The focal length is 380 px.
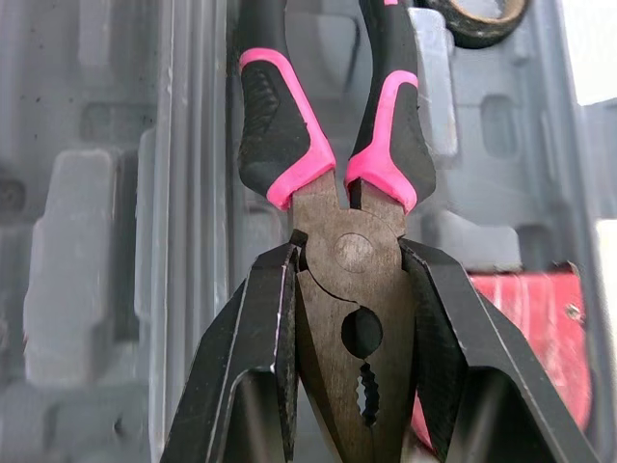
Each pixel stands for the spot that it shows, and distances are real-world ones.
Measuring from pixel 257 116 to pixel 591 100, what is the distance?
0.113 meters

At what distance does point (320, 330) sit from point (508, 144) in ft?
0.300

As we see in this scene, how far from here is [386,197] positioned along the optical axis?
93mm

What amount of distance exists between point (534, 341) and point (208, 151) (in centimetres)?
10.5

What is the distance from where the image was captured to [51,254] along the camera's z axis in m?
0.098

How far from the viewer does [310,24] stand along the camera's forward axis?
0.392 feet

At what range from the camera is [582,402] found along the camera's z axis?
10.6cm

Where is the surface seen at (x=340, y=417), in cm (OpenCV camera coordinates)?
(0.6, 3.6, 7.4)

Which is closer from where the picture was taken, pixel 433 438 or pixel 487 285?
pixel 433 438

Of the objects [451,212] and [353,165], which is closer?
[353,165]

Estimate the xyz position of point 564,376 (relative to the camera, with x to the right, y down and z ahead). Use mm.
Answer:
(72, 41, 107)

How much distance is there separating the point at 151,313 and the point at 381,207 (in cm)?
6.5

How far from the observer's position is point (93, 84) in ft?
0.358

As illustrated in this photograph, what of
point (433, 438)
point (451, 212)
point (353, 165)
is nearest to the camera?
point (433, 438)

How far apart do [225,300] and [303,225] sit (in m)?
0.029

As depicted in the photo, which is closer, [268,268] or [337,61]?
[268,268]

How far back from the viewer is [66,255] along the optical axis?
0.318 ft

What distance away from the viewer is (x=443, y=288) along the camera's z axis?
2.89 inches

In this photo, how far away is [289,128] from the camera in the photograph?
0.092 metres

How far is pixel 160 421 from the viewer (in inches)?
3.77

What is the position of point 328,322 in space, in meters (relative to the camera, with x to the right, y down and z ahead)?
(0.004, 0.019, 0.079)

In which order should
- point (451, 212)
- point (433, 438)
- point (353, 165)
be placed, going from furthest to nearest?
point (451, 212) > point (353, 165) > point (433, 438)

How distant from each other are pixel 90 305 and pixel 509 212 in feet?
0.407
